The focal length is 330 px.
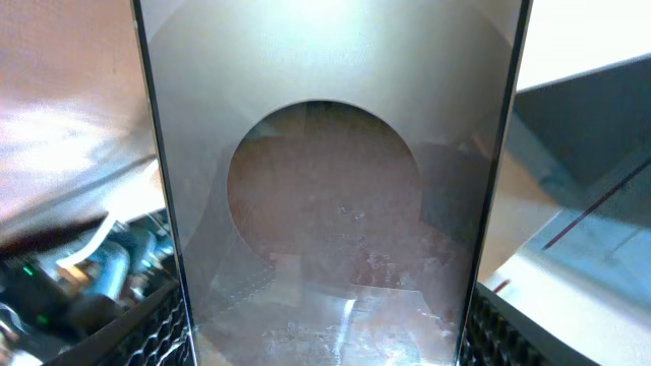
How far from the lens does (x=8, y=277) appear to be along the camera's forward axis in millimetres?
392

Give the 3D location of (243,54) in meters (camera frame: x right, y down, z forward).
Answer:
(-0.019, -0.029, 0.073)

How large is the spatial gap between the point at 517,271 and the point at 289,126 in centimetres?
267.9

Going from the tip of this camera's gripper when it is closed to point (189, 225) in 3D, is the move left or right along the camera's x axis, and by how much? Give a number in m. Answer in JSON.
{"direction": "left", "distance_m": 0.036}

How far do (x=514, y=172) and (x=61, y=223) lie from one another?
3.316ft

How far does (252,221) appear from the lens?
0.086 m

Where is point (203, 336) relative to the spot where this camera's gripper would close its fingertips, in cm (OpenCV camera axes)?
(-3.6, 1.2, 0.2)

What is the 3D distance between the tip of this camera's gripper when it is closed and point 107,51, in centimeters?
27.9

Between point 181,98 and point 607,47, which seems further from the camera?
point 607,47

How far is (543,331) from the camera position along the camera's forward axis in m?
0.065

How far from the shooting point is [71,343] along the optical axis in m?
0.379

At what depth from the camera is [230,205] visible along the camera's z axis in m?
0.085

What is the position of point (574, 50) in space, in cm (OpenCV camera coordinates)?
(36.9, -20.0, 49.1)

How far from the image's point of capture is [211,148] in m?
0.080

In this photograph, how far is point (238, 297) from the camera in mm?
93

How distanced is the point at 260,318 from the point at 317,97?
6.4 centimetres

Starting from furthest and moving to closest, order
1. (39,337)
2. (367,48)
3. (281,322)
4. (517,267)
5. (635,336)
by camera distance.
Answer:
(517,267) → (635,336) → (39,337) → (281,322) → (367,48)

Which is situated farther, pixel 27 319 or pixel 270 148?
pixel 27 319

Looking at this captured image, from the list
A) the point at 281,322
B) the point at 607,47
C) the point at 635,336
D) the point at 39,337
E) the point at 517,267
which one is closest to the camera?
the point at 281,322

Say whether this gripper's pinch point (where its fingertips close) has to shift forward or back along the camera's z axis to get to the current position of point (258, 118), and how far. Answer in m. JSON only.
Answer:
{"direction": "back", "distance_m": 0.018}

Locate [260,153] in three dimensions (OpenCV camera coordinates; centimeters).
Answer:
(-1.6, -0.7, 8.1)

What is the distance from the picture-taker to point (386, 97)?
0.251ft

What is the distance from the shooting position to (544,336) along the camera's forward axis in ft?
0.208

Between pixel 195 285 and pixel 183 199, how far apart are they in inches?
1.02

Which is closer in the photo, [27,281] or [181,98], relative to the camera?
[181,98]

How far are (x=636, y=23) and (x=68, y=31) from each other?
1.897ft

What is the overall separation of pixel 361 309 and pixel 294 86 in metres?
0.063
